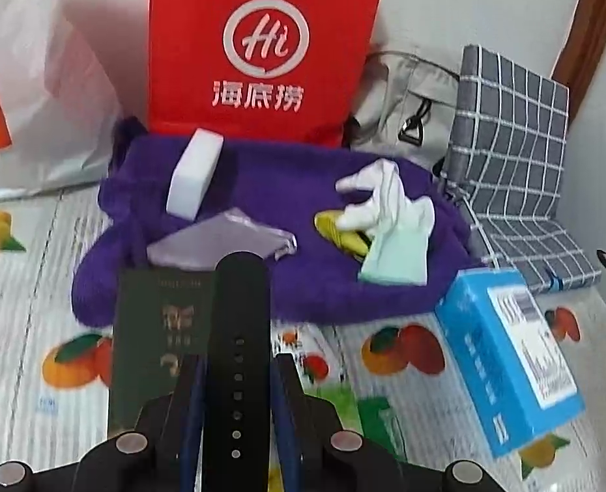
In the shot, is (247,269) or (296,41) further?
(296,41)

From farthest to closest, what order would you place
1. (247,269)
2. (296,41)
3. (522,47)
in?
(522,47), (296,41), (247,269)

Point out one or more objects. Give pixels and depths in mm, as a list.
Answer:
- sponge [195, 174]: 336 mm
- red bag [266, 34]: 352 mm
- purple blanket [313, 287]: 304 mm
- black watch strap [236, 399]: 110 mm

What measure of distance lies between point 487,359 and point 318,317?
0.146m

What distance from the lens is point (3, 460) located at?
0.175 m

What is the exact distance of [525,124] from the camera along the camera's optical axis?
18.43 inches

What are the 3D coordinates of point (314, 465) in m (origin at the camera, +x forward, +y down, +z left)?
(0.069, 0.042, -0.004)

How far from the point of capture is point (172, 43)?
33.5 cm

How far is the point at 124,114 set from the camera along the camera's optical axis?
38.0cm

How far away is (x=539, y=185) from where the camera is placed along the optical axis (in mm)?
527

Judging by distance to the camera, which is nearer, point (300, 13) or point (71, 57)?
point (71, 57)

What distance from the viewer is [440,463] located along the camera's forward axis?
0.860ft

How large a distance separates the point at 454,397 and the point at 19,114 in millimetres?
432

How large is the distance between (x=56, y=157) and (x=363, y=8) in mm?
336

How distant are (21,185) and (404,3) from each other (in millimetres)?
529

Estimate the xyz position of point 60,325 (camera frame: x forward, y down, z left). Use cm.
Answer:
(25.7, 6.0, 18.0)

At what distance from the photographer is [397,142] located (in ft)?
1.596

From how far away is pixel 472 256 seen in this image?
423 mm
